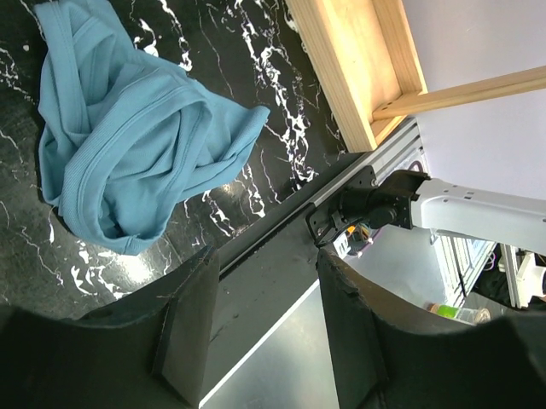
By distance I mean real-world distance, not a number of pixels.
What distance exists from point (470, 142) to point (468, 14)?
0.837ft

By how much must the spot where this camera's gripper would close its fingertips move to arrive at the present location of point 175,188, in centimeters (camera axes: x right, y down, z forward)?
(-10.6, -4.0, 21.3)

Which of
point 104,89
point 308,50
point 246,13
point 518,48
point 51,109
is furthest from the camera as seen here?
point 518,48

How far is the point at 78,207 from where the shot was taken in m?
0.31

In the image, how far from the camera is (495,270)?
50.15 inches

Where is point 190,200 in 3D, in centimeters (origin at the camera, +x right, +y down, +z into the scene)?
(-10.7, -0.9, 42.5)

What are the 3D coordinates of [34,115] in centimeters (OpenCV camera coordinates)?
(-23.2, -9.0, 31.8)

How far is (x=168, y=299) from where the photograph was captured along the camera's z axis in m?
0.08

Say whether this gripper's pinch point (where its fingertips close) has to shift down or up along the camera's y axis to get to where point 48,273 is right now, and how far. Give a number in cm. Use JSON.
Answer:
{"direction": "down", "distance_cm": 4.7}

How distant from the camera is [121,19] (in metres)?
0.36

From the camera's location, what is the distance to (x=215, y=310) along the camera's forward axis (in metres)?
0.45

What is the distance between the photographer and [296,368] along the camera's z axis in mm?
552

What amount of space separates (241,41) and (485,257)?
1.04 meters

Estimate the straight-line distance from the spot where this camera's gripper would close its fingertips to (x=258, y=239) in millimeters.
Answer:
352

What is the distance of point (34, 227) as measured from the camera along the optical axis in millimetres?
322

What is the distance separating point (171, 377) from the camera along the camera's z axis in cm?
7.8

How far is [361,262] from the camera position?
656 mm

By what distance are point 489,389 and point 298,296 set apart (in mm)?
521

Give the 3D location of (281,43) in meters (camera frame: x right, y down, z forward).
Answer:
(0.011, -0.252, 0.508)

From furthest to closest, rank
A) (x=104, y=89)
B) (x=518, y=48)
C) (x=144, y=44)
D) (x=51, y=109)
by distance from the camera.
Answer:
(x=518, y=48)
(x=144, y=44)
(x=104, y=89)
(x=51, y=109)

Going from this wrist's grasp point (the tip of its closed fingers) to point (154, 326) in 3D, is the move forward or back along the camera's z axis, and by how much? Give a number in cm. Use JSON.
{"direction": "back", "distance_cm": 8.3}

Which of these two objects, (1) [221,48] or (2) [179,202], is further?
(1) [221,48]

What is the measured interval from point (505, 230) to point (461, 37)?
42.0 cm

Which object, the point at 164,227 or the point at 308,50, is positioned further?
the point at 308,50

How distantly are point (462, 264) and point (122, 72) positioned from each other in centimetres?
99.6

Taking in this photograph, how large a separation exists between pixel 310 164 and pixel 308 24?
219 millimetres

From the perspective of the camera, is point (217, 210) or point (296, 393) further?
point (296, 393)
